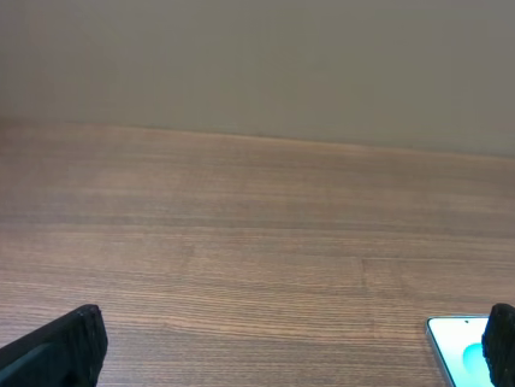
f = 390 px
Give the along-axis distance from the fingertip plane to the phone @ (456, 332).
0.162 meters
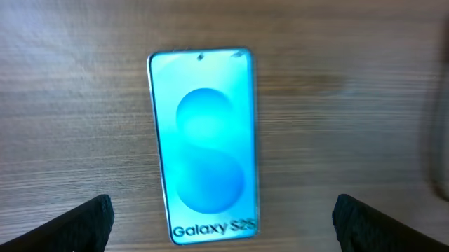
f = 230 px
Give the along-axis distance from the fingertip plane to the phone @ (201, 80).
0.088 meters
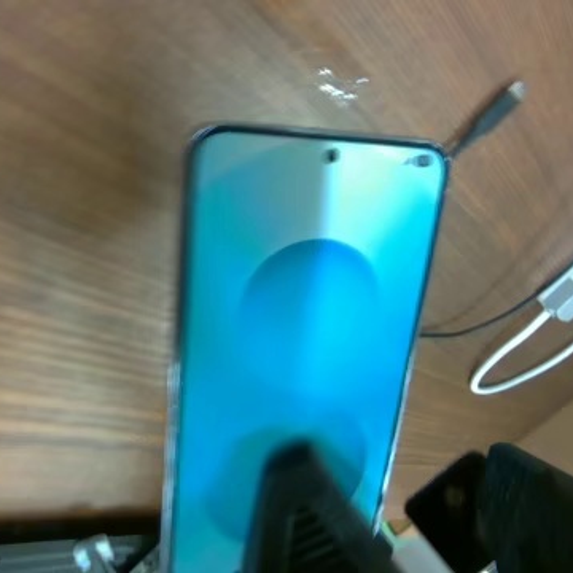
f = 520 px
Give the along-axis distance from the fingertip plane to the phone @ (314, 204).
0.046 meters
